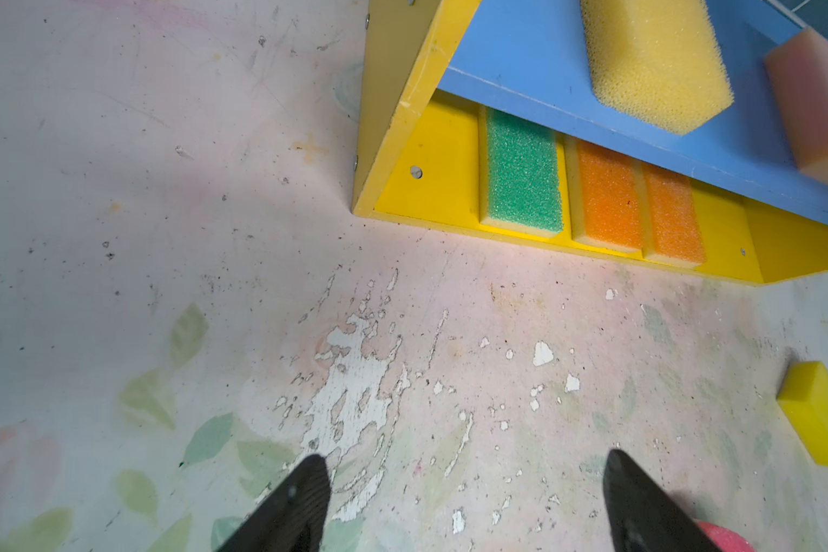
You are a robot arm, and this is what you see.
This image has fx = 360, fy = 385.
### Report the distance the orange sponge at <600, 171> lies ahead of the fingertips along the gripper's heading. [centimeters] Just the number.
27.7

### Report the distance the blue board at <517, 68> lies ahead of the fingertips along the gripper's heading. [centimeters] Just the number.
11.7

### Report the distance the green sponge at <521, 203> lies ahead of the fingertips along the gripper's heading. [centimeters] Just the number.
21.5

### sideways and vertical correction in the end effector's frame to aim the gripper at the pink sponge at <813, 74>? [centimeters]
25.0 to the right and 8.0 up

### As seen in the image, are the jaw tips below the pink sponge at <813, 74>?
yes

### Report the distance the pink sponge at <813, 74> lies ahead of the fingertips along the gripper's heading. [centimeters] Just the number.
21.9

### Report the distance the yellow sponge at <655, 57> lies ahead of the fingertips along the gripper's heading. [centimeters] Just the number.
12.0

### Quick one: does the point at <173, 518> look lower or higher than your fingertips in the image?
lower

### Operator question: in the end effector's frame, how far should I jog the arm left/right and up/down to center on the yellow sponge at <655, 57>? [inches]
3.5 to the right and 3.5 up

